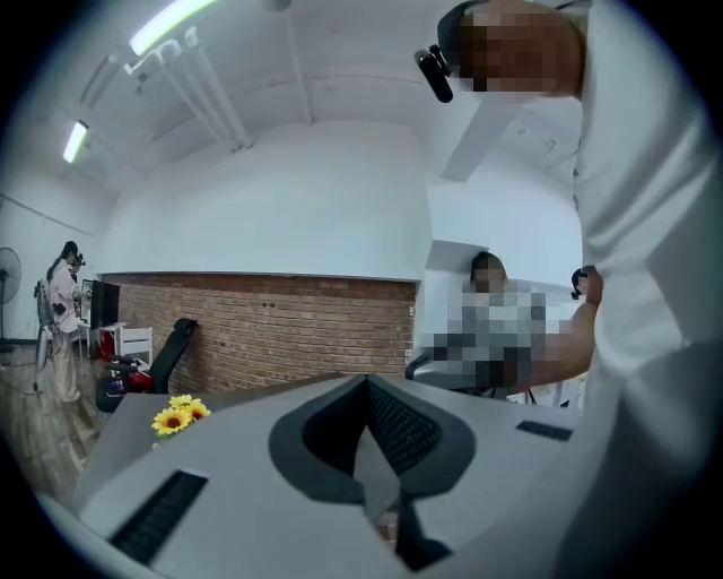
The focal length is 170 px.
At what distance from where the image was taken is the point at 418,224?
3.814ft

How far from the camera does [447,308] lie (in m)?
1.026

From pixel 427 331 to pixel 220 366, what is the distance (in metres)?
1.653

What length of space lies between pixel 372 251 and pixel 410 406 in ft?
3.630

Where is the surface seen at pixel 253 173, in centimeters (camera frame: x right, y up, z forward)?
(-99.4, 106.6, 121.8)

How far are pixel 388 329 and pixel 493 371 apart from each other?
3.536ft

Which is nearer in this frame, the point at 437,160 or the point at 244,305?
the point at 437,160

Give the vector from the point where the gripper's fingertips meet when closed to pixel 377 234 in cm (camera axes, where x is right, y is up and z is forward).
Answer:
(9.6, 44.0, 103.5)

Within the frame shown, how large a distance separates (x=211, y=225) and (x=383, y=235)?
1468mm

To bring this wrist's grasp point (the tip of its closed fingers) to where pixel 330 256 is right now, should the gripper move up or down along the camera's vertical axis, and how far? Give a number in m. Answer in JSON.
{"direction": "up", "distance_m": 0.284}

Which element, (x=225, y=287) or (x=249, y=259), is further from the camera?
(x=225, y=287)

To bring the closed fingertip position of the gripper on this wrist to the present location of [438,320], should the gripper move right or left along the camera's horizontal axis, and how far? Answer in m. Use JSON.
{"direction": "right", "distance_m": 0.470}

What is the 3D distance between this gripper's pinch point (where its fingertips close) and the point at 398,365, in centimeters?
119.6

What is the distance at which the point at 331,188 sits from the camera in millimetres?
1193

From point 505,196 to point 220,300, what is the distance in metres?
2.490

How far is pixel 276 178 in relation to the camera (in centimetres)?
120.8

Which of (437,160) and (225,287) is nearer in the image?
(437,160)

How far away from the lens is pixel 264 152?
1258 mm

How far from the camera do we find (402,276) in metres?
1.109

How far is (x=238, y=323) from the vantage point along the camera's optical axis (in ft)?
3.876

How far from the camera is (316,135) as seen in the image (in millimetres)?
1291

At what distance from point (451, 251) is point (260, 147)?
2.012m

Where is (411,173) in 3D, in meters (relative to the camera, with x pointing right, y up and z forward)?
(0.407, 0.975, 1.231)

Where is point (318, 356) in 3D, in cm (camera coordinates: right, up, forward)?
(-32.4, -48.0, 116.9)

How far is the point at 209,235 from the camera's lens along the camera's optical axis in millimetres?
1133
